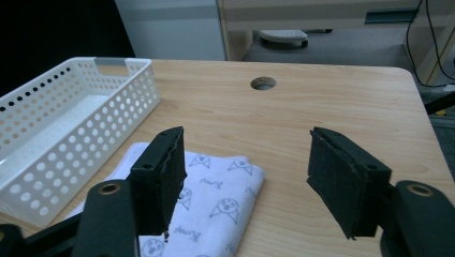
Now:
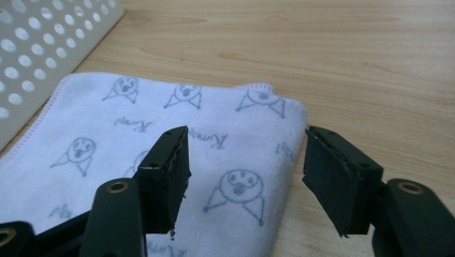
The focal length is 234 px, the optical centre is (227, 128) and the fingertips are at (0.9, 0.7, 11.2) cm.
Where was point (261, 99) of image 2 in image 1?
[240, 164]
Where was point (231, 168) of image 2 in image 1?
[223, 198]
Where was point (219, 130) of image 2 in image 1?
[218, 179]
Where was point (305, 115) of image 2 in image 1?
[262, 174]
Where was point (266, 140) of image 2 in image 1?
[241, 185]
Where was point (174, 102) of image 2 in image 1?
[195, 163]
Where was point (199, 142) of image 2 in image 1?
[208, 185]
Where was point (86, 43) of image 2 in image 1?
[137, 120]
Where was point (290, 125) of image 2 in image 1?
[254, 179]
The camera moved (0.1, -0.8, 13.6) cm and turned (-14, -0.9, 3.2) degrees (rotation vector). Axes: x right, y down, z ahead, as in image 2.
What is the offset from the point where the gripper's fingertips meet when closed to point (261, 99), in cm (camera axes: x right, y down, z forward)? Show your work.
Match in image 1: (240, 164)
Lens distortion: small, but there's too little parallax to triangulate reliably
Estimated depth ~ 13.8 cm
Right of the camera = (x - centre x) * depth / focal length = (261 - 227) * 13.8 / 234 = 2.0 cm
Down from the camera = (y - centre y) * depth / focal length = (99 - 128) * 13.8 / 234 = -1.7 cm
From the fingertips = (right, down, depth) - fingertips = (2.0, -1.7, 13.8) - (0.9, 0.7, 11.2) = (1.1, -2.4, 2.6) cm
Is that point where the fingertips would close? no
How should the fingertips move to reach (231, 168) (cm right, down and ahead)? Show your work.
Match in image 1: (223, 198)
Lens distortion: small
Corrected for the turn = (223, 198) rotated by (14, 0.9, -3.2) degrees = (229, 139)
Disparity in y = 139 - 168 = -29 px
Pixels from centre = 139 - 128 = 11 px
Depth = (focal length * move down - pixels from centre * move ahead) / disparity = (234 * (-0.8) - 11 * 13.6) / (-29) = (-187.2 - 149.6) / (-29) = -336.8 / (-29) = 11.6 cm
Right of the camera = (x - centre x) * depth / focal length = (231 - 227) * 11.6 / 234 = 0.2 cm
Down from the camera = (y - centre y) * depth / focal length = (168 - 128) * 11.6 / 234 = 2.0 cm
From the fingertips = (right, down, depth) - fingertips = (0.2, 2.0, 11.6) - (0.9, 0.7, 11.2) = (-0.7, 1.3, 0.4) cm
Is that point where the fingertips would close? maybe
